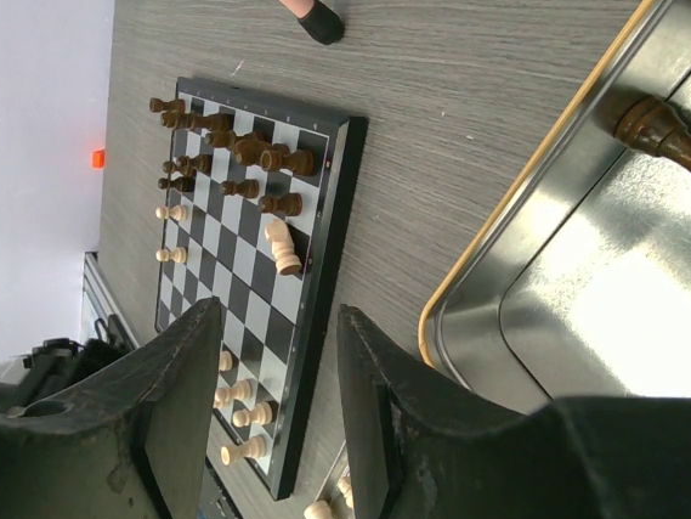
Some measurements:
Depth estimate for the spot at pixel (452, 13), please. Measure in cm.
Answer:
26.5 cm
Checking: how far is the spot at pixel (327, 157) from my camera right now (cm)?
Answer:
32.3 cm
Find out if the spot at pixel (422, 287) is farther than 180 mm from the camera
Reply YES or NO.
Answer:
YES
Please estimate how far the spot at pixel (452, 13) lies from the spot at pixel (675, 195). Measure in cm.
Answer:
13.7 cm
